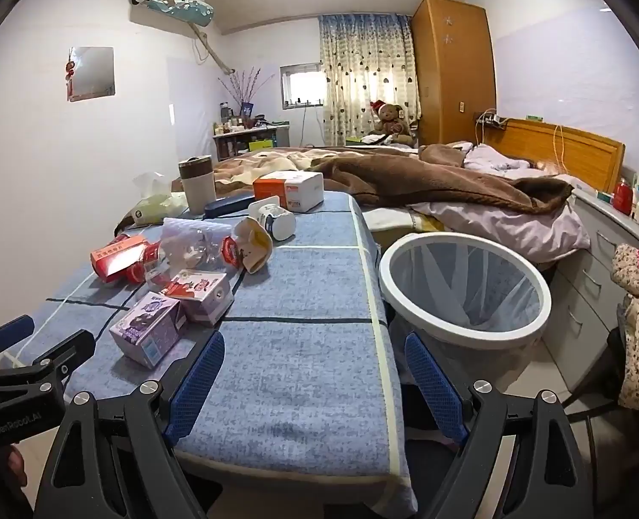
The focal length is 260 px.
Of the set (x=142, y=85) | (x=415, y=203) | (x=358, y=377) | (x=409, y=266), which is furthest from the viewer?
(x=142, y=85)

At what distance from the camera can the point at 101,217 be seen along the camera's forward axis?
1.169 metres

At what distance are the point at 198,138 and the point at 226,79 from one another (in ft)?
3.046

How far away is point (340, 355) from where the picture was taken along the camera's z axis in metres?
0.214

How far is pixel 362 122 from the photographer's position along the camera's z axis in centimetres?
249.9

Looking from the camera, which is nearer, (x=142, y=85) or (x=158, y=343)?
(x=158, y=343)

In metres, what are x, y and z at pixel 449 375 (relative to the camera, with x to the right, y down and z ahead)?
(0.042, 0.037, 0.072)

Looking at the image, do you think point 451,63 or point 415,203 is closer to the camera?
point 415,203

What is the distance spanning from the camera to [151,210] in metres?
0.543

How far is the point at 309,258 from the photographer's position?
1.173 feet

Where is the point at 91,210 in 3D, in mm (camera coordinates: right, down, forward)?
(-1321, -299, 1081)

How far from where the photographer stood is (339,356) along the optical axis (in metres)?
0.212

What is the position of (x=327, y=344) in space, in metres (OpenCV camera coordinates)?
(0.007, 0.075, 0.225)

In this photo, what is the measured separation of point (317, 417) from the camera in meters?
0.162

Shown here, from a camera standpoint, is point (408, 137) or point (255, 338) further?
point (408, 137)

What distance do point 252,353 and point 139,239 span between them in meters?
0.312

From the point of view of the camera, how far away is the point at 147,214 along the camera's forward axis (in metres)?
0.548

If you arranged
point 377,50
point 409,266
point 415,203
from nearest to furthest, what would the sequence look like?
point 409,266, point 415,203, point 377,50

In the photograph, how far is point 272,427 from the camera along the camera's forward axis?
0.507 ft

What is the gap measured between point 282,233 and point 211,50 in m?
2.840

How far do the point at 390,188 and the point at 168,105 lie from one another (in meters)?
1.940

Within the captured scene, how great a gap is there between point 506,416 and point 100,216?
1784mm

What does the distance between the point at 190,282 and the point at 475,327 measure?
45.3 cm
